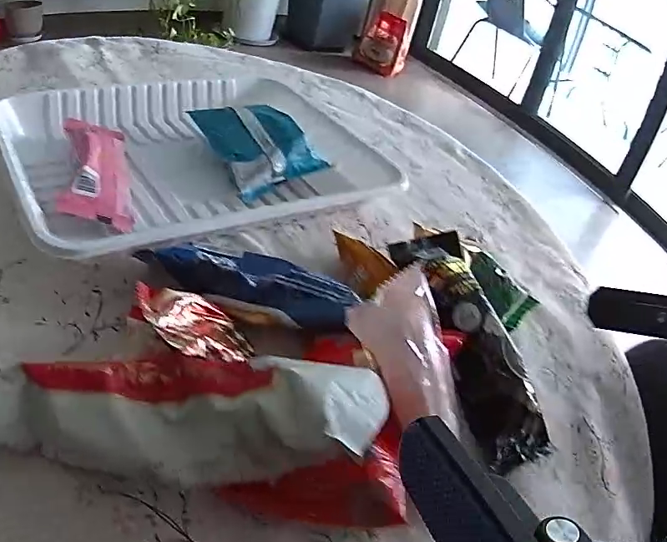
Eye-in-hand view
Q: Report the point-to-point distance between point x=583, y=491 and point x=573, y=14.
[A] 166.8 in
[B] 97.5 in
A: [B]
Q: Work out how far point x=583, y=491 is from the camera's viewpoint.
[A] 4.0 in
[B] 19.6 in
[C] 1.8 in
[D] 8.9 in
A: [D]
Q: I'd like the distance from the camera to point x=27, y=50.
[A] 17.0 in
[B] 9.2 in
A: [A]
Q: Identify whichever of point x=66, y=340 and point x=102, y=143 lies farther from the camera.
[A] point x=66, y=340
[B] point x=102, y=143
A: [B]
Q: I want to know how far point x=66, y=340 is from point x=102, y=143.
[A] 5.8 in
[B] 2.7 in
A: [A]
